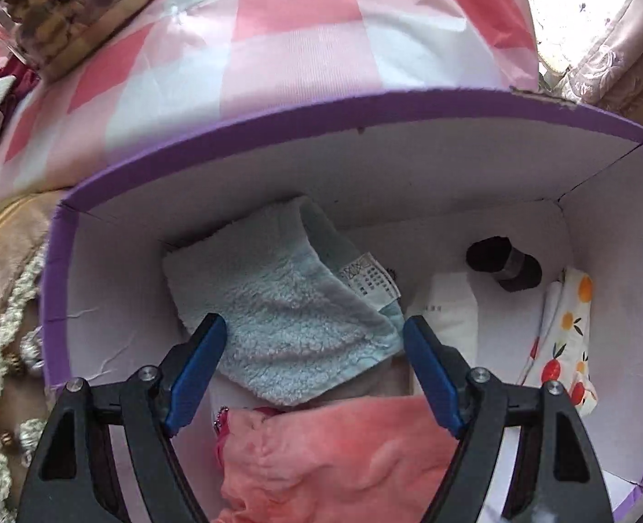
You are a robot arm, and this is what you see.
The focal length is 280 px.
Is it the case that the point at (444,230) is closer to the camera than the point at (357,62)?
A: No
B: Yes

A: No

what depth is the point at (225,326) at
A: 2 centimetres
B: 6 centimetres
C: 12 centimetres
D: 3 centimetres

C: 12 centimetres

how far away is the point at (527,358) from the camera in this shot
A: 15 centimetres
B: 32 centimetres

A: 15 centimetres

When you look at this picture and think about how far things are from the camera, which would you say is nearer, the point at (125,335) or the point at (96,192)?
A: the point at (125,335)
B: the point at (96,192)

B: the point at (96,192)

